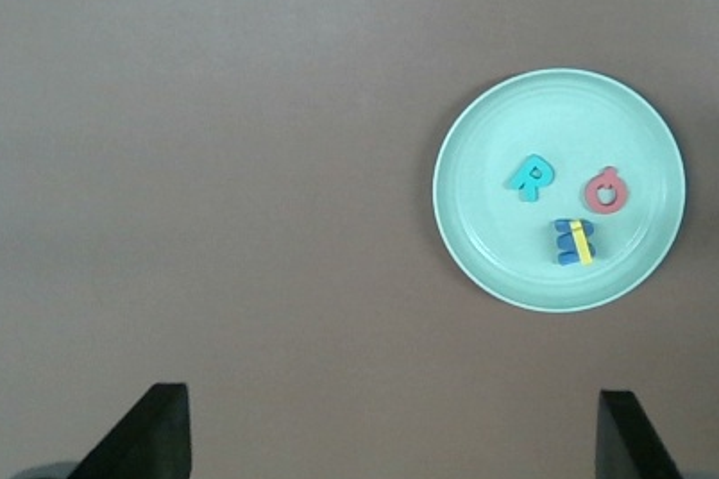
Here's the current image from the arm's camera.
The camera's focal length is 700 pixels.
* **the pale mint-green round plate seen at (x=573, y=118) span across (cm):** 19.9
